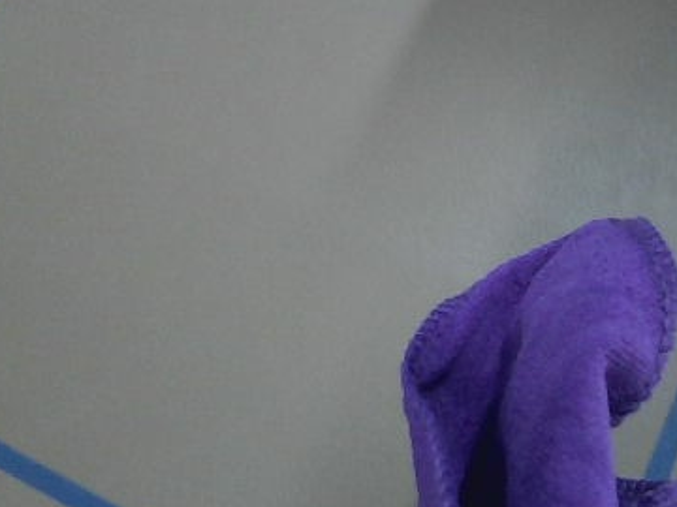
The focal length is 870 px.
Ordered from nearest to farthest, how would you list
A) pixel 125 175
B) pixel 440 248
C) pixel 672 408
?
pixel 672 408, pixel 440 248, pixel 125 175

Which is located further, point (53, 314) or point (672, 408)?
point (53, 314)

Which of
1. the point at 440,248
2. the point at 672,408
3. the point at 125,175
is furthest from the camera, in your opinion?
the point at 125,175

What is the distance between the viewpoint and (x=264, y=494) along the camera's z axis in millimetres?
375

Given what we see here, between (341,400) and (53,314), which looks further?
(53,314)

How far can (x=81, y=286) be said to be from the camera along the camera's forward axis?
41.8 cm

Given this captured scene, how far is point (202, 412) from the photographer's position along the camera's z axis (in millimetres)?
391

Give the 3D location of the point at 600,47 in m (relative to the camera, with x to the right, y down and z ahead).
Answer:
(0.135, -0.106, 0.443)

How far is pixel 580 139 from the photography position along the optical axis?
424mm

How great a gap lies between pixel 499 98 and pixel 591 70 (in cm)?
5.0

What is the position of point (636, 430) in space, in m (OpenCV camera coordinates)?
(0.130, 0.078, 0.370)

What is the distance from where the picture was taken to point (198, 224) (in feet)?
1.394

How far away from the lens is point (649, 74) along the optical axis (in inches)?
17.10

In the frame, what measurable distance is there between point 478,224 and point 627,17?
0.465 feet

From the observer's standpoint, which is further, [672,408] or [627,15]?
[627,15]

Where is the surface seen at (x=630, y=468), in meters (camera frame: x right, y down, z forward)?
(0.126, 0.093, 0.364)

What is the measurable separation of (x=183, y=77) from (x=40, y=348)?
0.153 m

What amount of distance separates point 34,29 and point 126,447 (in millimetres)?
232

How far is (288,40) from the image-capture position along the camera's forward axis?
459mm

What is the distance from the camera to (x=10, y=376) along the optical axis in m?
0.404

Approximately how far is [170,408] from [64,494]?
57 mm

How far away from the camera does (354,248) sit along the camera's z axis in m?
0.413

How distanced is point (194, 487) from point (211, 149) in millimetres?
165
